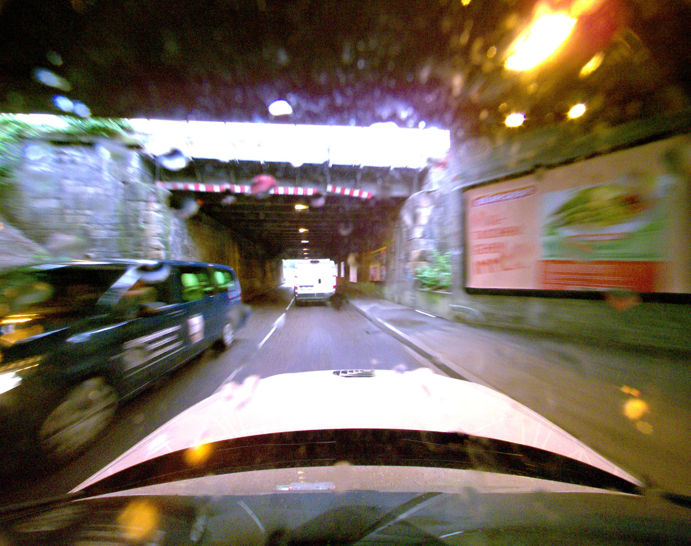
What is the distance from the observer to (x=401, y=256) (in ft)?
36.6

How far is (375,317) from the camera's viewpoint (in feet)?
27.0

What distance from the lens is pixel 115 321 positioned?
9.06 feet

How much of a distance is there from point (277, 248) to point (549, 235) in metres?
26.5

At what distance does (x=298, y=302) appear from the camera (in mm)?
12132

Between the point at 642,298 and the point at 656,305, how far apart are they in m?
0.24

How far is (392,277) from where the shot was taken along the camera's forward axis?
12.5 meters

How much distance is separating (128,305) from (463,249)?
22.6 ft

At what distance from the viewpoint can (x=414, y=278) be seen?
32.4ft

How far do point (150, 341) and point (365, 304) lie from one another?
9.14m

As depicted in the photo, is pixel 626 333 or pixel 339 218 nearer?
pixel 626 333

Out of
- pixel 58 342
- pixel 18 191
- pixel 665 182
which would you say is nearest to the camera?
pixel 58 342

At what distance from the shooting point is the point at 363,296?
15.6m

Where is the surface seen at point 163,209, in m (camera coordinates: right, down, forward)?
(-6.27, -2.04, 8.67)

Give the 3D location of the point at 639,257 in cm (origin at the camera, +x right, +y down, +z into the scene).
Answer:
(515, -24, 460)

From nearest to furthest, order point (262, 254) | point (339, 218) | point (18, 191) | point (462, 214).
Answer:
point (462, 214) < point (18, 191) < point (339, 218) < point (262, 254)

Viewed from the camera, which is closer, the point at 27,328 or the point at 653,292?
the point at 27,328

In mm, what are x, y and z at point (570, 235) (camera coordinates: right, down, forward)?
(4504, -734, 5300)

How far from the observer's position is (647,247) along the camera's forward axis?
4540 millimetres

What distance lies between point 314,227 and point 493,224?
1293 cm

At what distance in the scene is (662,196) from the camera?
173 inches

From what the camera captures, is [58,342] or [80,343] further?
[80,343]

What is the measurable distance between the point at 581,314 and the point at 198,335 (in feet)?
23.6
